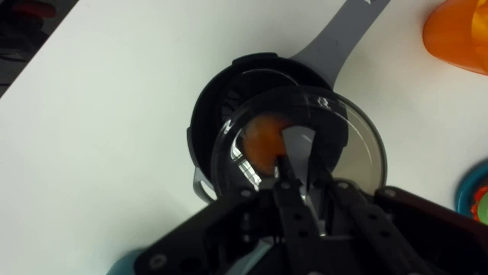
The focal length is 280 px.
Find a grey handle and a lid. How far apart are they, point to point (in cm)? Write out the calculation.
Grey handle: pixel (324, 54), depth ≈ 26.7 cm
Lid: pixel (299, 121), depth ≈ 17.9 cm
Offset in the image plane ≈ 8.0 cm
Depth offset = 26.7 − 17.9 = 8.8 cm
Straight-line distance = √(offset in the image plane² + depth offset²) = √(8.0² + 8.8²) = 11.9 cm
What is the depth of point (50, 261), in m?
0.347
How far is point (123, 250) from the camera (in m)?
0.338
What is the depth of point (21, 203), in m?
0.326
